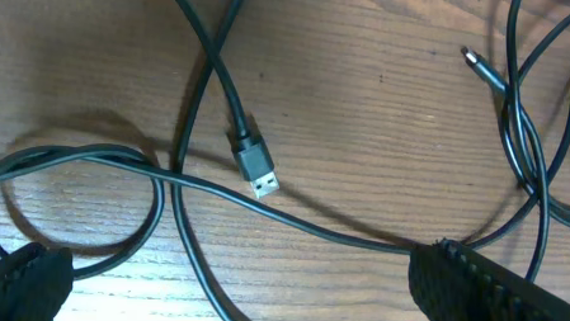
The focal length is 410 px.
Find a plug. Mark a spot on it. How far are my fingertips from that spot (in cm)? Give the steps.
Where the fingertips would meet: at (237, 268), depth ≈ 9.5 cm
Plug: at (251, 152), depth ≈ 18.9 cm
Forward = object depth - fingertip depth = 18.9 - 9.5 = 9.4 cm
Right of the fingertips ≈ 0.6 cm
Down from the fingertips ≈ -2.0 cm
Distance = √(forward² + right² + down²) = √(9.4² + 0.6² + (-2.0)²) = 9.6 cm
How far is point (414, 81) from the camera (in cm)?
22.6
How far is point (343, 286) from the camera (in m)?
0.212
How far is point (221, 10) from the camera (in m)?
0.192
